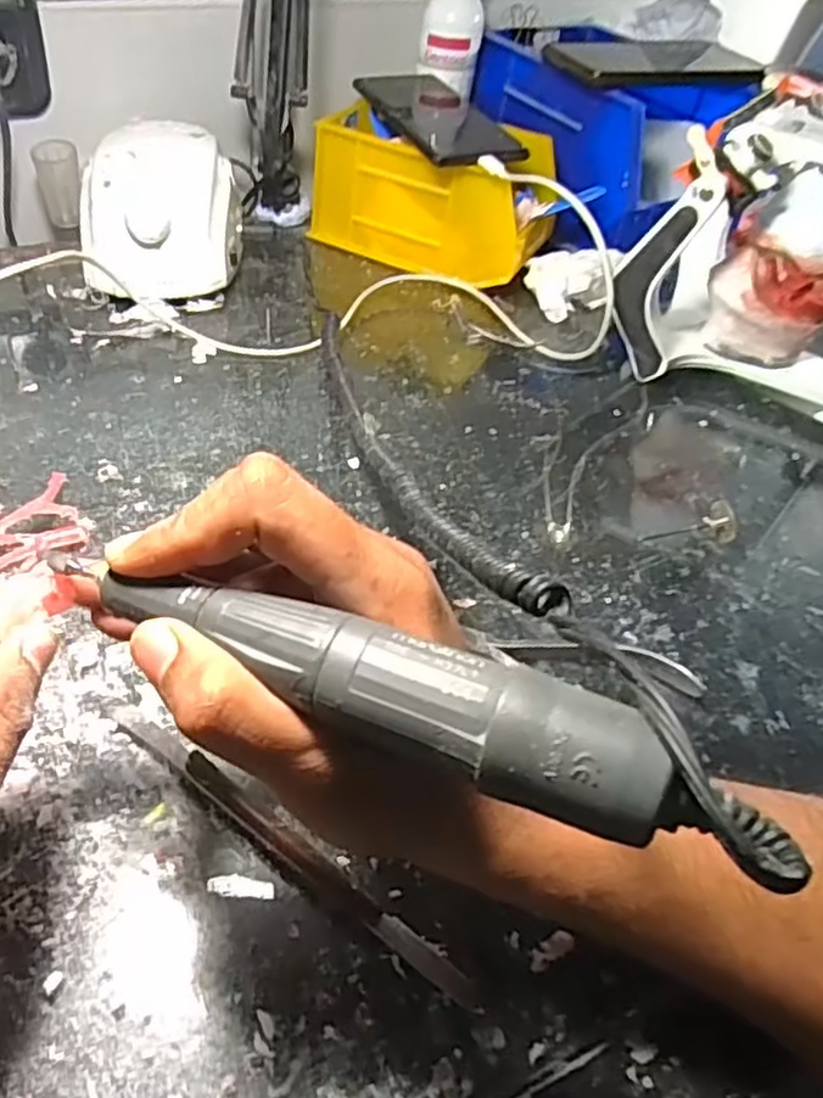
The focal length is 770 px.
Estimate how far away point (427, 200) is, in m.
0.55
